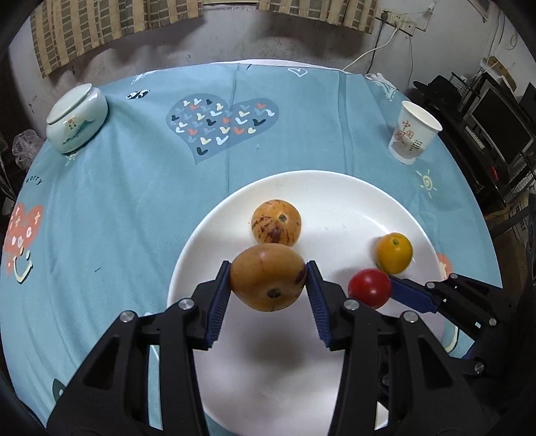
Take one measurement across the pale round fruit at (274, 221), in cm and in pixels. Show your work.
Physical size ≈ 3.9 cm
Edge pixels: (251, 218), (301, 225)
Size in pixels = √((301 − 251)² + (225 − 218)²) = 50 px
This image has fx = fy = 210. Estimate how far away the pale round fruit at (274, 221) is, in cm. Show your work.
Distance = focal length × physical size / size in pixels = 210 × 3.9 / 50 = 16.4 cm
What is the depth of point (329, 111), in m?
0.302
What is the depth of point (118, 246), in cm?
16.9
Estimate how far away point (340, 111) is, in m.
0.309
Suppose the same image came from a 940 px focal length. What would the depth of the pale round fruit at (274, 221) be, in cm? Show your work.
Distance = focal length × physical size / size in pixels = 940 × 3.9 / 50 = 73.3 cm
